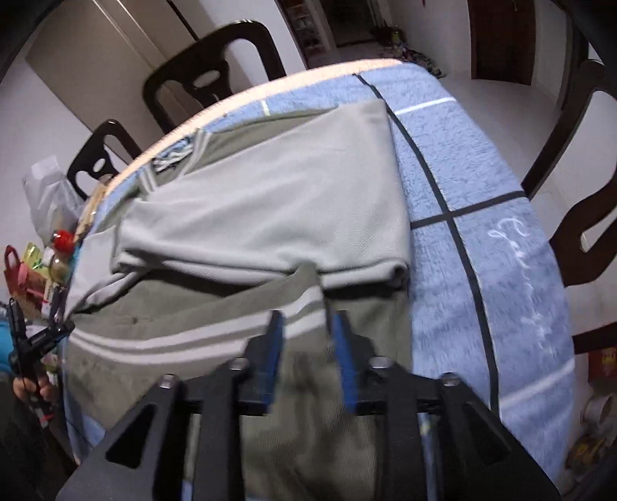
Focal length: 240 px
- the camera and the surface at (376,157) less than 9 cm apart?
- No.
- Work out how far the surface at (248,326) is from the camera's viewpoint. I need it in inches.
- 6.4 in.
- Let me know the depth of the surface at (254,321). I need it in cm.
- 16.4 cm.
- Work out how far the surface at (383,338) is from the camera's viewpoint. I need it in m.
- 0.143 m.
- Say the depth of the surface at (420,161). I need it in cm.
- 19.5 cm.
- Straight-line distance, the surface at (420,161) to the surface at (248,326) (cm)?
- 21.1 cm.
